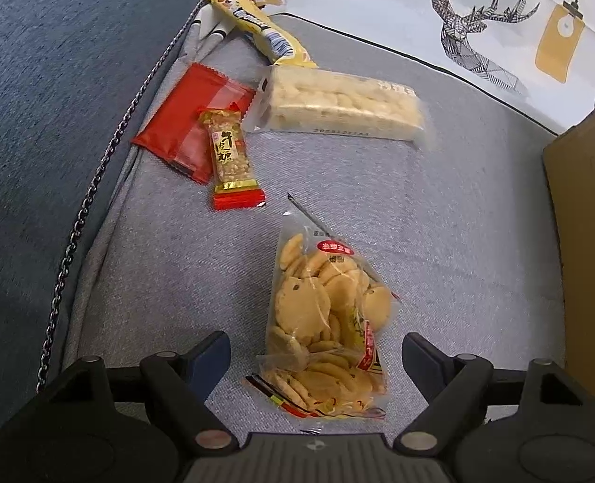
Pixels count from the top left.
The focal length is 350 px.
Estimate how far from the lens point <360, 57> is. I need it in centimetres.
27.6 centimetres
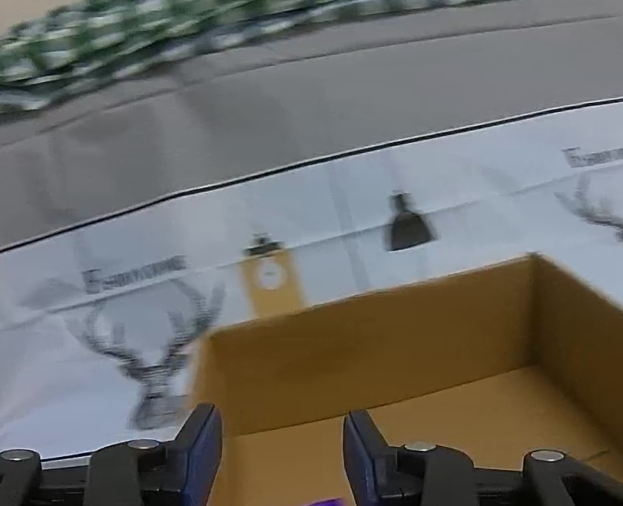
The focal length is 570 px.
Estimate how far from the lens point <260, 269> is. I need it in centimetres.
65.1 centimetres
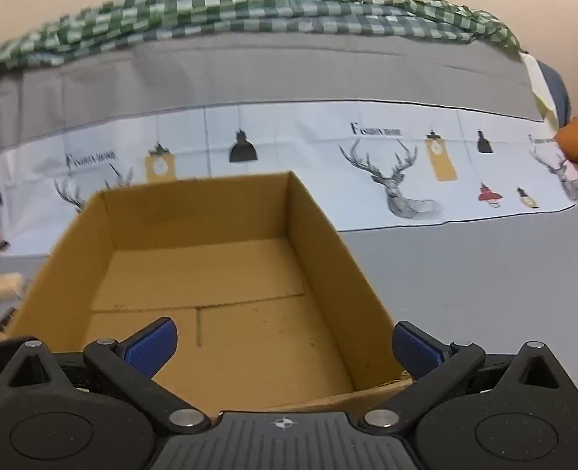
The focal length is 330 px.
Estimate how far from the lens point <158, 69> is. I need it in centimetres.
57.9 centimetres
